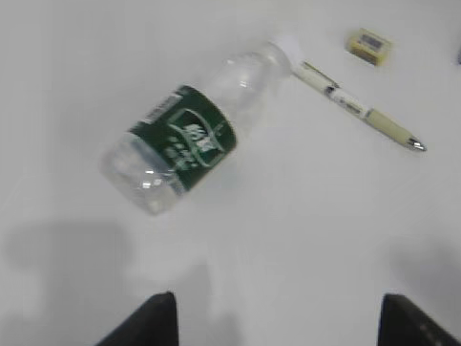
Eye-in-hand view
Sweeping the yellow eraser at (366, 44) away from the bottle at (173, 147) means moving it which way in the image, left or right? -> right
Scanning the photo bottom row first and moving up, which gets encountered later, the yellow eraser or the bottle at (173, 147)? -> the yellow eraser
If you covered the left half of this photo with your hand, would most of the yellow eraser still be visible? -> yes
